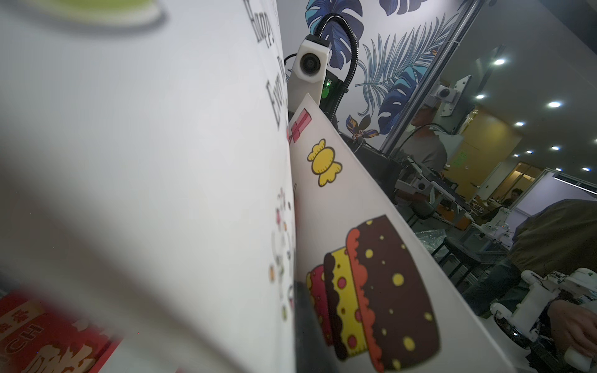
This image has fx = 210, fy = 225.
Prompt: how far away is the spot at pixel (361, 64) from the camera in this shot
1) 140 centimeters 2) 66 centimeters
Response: 2

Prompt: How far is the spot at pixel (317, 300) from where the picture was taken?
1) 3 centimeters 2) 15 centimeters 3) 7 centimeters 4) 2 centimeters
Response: 3

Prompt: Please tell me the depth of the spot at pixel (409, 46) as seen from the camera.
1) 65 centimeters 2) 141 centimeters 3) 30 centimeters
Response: 1

